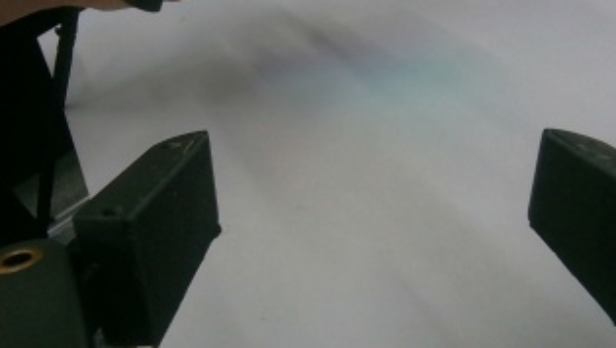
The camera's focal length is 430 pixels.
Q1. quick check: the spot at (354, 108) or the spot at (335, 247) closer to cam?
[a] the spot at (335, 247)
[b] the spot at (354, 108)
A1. a

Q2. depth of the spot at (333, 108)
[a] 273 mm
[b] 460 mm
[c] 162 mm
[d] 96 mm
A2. a

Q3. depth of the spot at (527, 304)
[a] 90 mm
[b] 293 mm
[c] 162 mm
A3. c

